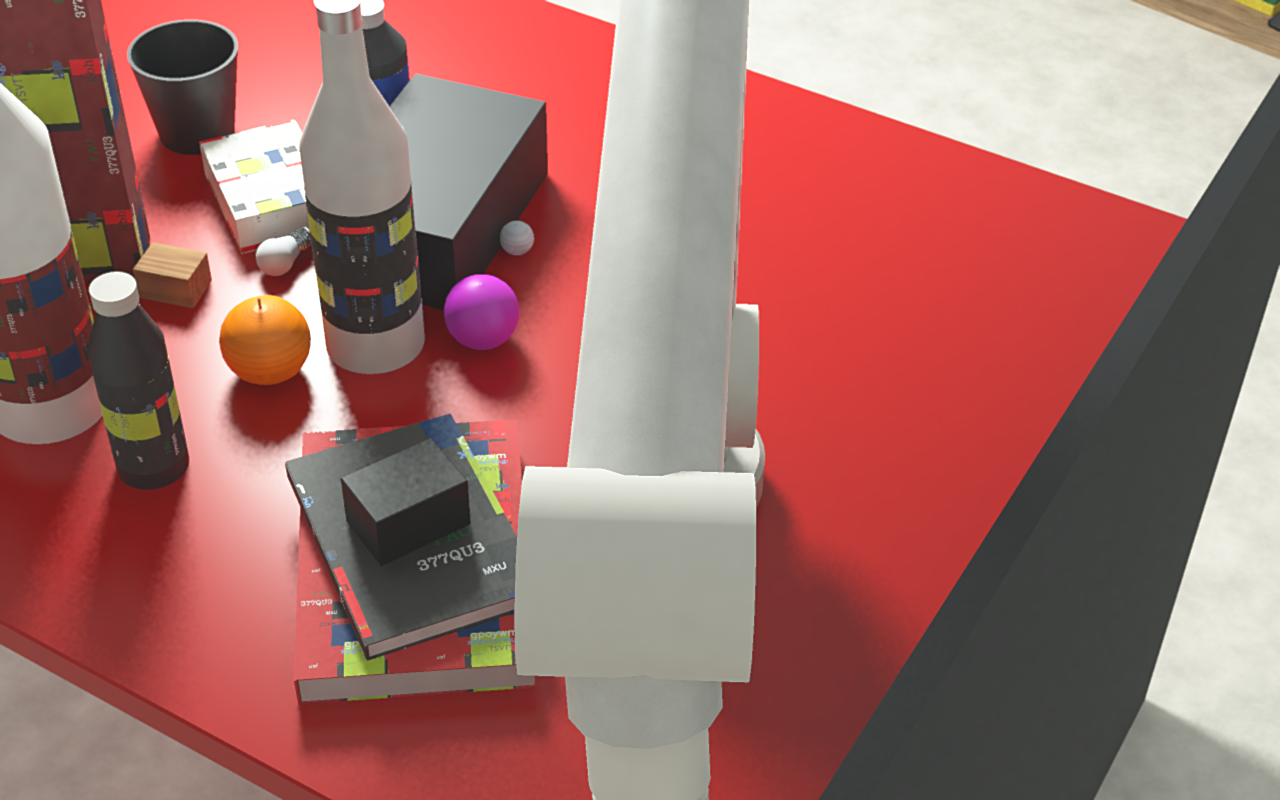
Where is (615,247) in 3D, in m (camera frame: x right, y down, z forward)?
(-0.012, -0.076, 0.965)

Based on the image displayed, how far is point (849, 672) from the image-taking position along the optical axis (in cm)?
126.1

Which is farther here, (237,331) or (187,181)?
(187,181)

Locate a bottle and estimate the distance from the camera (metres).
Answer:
(135,386), 1.304 metres

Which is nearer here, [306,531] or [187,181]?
[306,531]

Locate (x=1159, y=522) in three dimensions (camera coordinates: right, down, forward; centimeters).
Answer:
(40.9, 9.6, 152.7)

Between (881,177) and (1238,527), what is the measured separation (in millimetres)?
785

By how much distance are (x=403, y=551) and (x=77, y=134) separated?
1.401ft

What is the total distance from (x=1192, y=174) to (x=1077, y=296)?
1.22m

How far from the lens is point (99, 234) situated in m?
1.50

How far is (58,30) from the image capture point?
137.4cm

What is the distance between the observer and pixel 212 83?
1.60m

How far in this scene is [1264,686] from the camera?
6.623 ft

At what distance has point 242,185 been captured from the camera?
1569mm

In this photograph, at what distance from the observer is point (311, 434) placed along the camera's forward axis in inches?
54.22

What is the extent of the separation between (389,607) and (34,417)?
329 millimetres

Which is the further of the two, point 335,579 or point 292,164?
point 292,164

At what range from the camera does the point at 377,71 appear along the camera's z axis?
1.60 m
